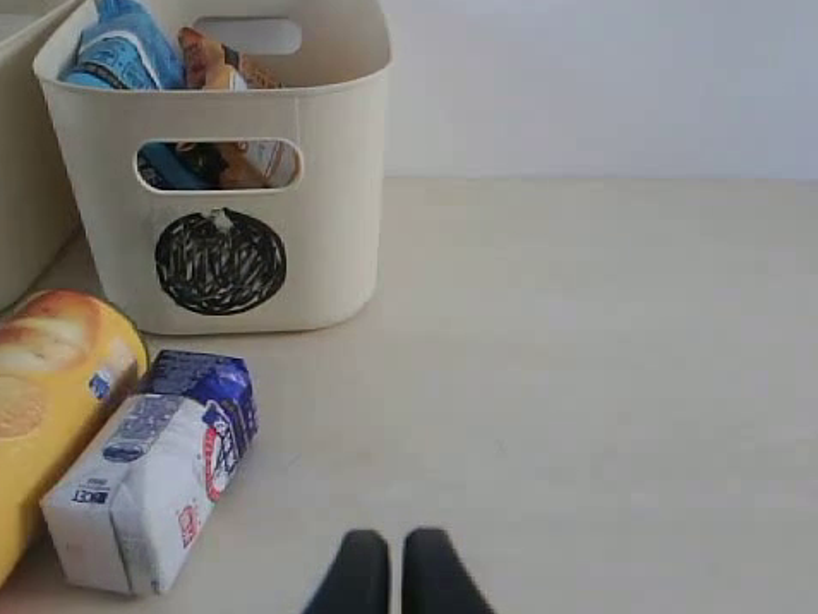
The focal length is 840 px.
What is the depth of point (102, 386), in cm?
38.2
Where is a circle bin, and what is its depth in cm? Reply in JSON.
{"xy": [311, 230], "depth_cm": 44.2}
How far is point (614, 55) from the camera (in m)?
0.612
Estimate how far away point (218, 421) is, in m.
0.359
